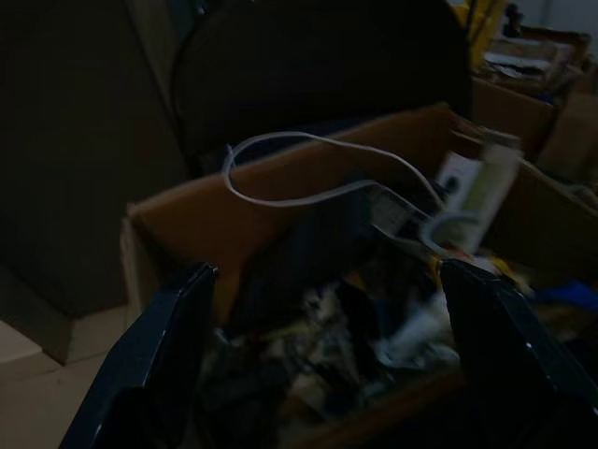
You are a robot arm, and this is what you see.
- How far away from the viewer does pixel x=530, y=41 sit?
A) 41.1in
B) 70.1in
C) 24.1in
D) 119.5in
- A
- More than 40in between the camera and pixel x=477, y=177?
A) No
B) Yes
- A
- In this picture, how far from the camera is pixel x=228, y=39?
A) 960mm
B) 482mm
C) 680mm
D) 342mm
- B
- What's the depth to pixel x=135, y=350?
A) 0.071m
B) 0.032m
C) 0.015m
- A
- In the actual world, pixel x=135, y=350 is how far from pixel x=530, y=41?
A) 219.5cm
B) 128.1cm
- B
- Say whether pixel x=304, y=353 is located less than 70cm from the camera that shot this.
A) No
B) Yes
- B
